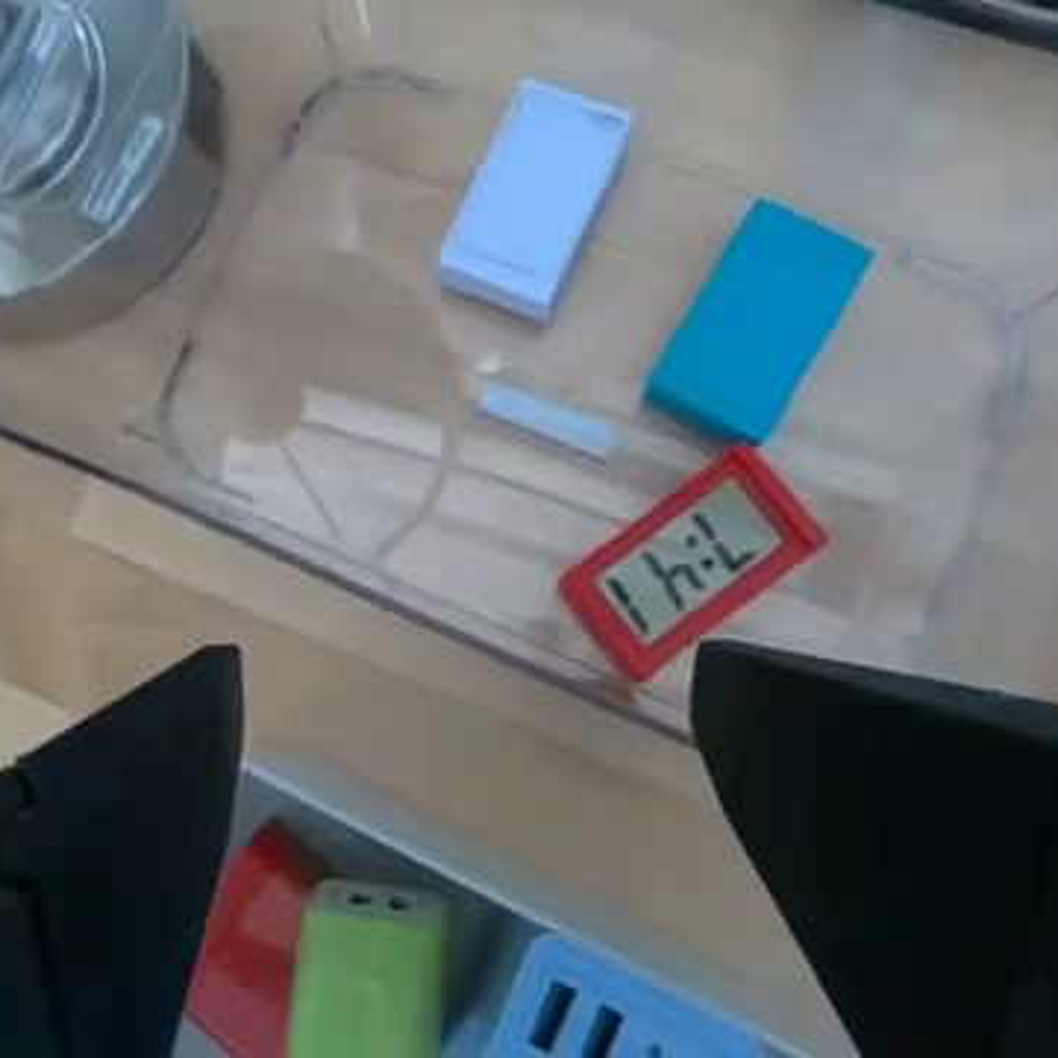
Q1. Which way, left or right in the camera view, would the blue block seen at (756, 327) need to slide to close the horizontal gap with the white block seen at (553, 160)?
A1. Left

Q2. In a mirrored, selfie-style preview of this shot, which way from the blue block seen at (756, 327) is the white block seen at (553, 160): right or left?
A2. Right

Q3. If a printer prints this photo starting from its top edge, which of the white block seen at (553, 160) or the blue block seen at (756, 327) gets printed first?
A3. The white block

Q4. With y pointing up, when moving the mouse from the white block seen at (553, 160) to the blue block seen at (756, 327), is the vertical offset positive or negative?
A4. Negative

